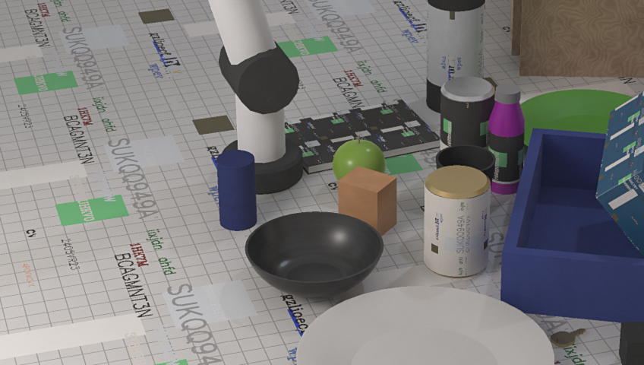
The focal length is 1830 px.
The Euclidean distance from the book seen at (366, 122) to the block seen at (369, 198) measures 0.28 meters.
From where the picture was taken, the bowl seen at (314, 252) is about 2.12 meters away.
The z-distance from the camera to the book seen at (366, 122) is 2.40 meters.
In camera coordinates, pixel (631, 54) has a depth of 2.51 meters.
